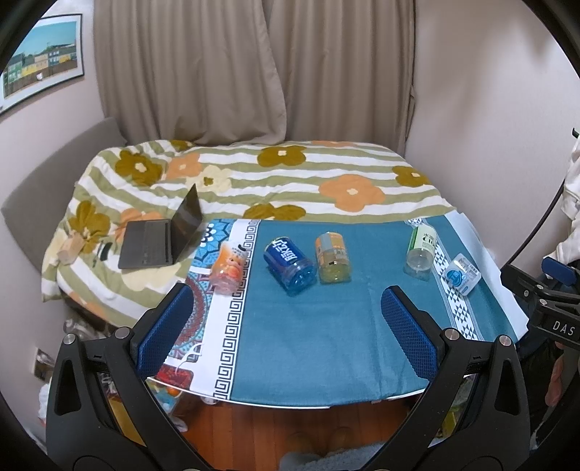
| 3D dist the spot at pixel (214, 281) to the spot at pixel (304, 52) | 138 cm |
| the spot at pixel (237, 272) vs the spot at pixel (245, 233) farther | The spot at pixel (245, 233) |
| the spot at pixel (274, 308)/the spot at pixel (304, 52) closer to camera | The spot at pixel (274, 308) |
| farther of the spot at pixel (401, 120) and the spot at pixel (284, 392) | The spot at pixel (401, 120) |
